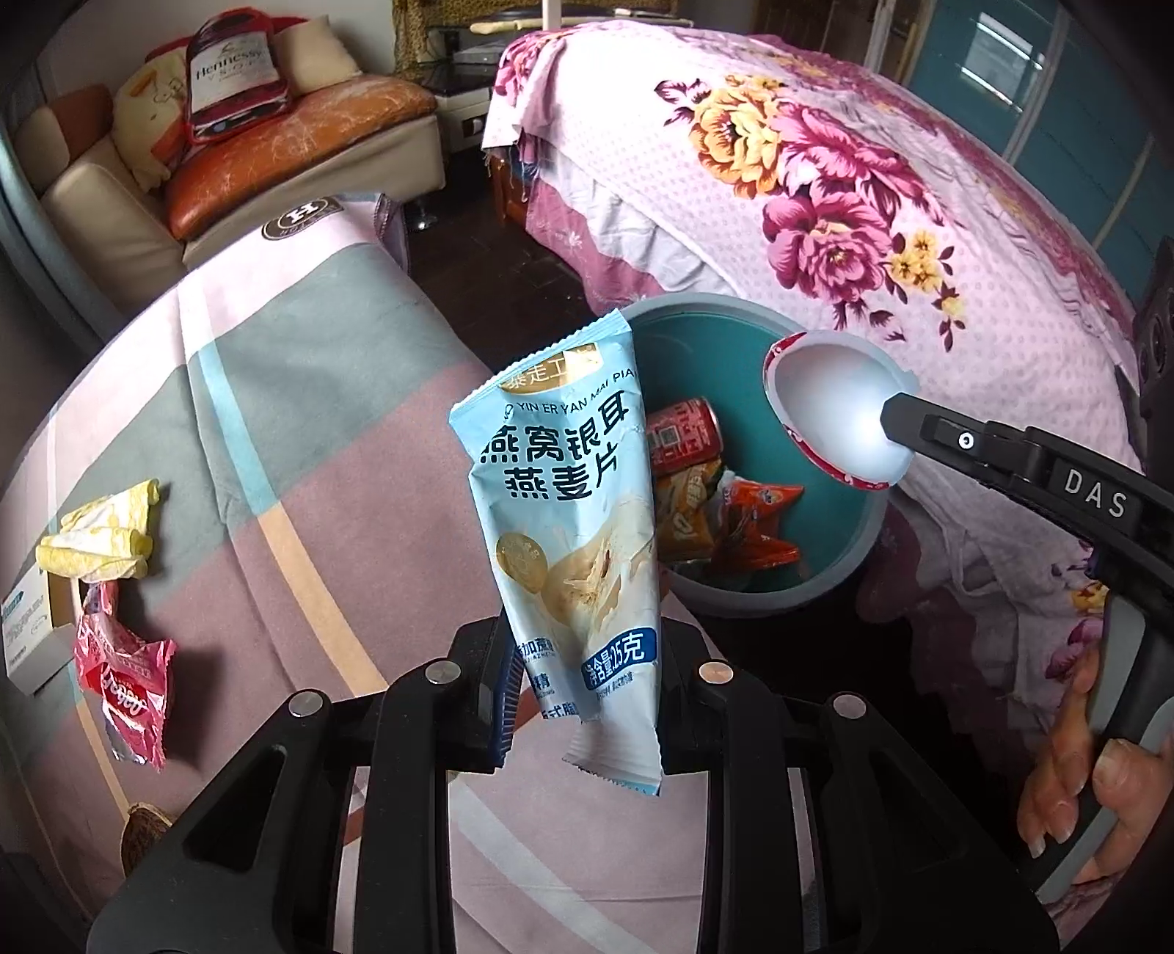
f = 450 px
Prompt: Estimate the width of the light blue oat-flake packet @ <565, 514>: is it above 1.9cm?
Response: Yes

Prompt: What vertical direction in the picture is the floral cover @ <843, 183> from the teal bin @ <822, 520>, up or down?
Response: Up

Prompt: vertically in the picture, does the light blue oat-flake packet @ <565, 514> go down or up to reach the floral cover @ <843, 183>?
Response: Up

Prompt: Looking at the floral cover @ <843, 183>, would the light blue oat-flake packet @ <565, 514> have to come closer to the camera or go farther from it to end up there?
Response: Farther

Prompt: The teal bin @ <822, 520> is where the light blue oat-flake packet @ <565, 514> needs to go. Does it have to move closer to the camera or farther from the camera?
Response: Farther

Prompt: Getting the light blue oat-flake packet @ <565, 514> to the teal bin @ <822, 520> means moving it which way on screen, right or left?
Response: Right

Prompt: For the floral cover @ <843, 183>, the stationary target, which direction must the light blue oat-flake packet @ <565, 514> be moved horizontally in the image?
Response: Right

